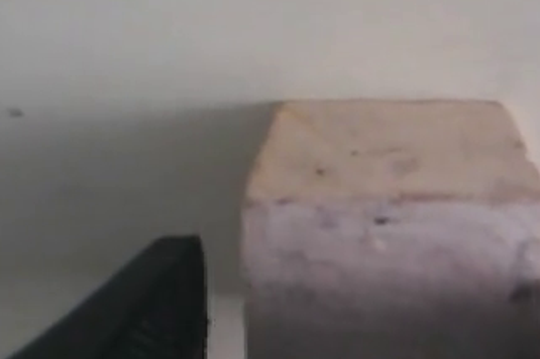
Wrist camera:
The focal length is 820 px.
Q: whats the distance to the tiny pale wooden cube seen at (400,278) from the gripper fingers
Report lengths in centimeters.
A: The gap between the jaw tips and the tiny pale wooden cube seen at (400,278) is about 1.7 centimeters.
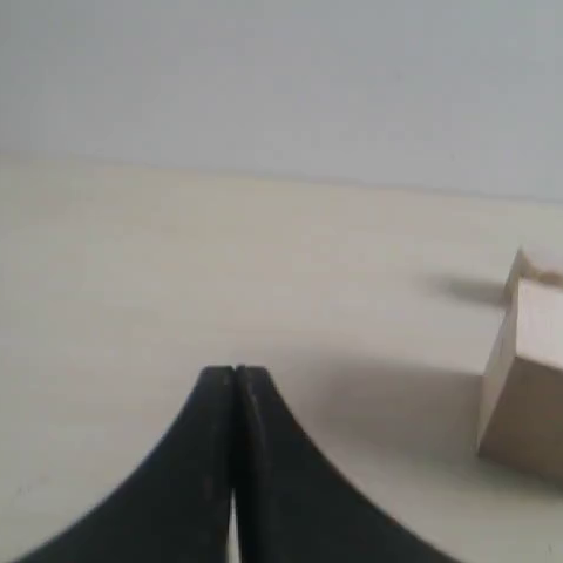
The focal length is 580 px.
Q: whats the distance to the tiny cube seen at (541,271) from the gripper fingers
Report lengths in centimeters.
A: The gap between the jaw tips and the tiny cube seen at (541,271) is about 43.6 centimeters.
